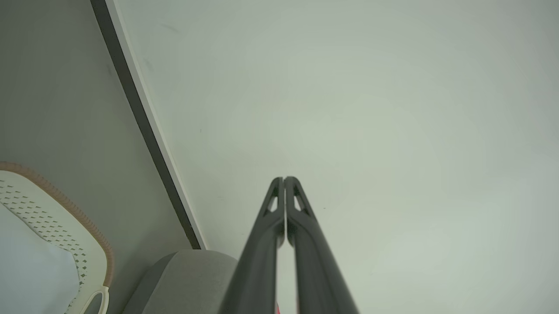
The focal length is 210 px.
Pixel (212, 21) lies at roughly 20.6 in from the camera.
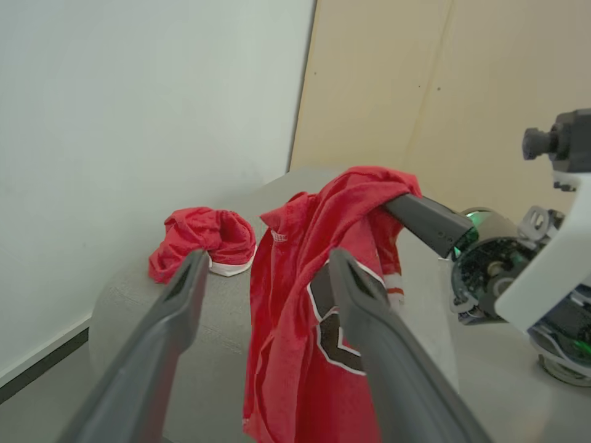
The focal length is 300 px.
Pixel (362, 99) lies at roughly 52.2 in from the camera.
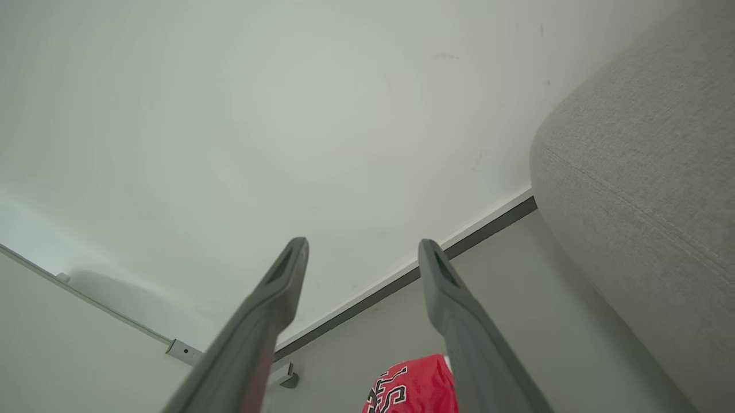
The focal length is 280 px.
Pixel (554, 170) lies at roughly 12.8 in from the camera.
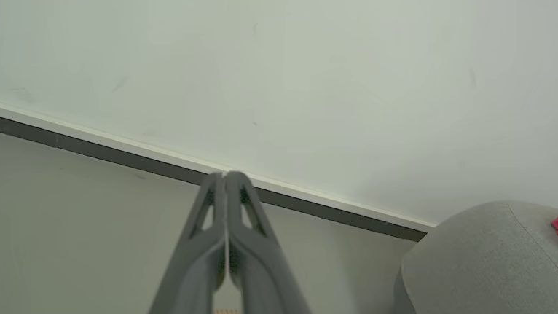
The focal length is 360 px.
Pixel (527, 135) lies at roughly 34.1 in from the camera.
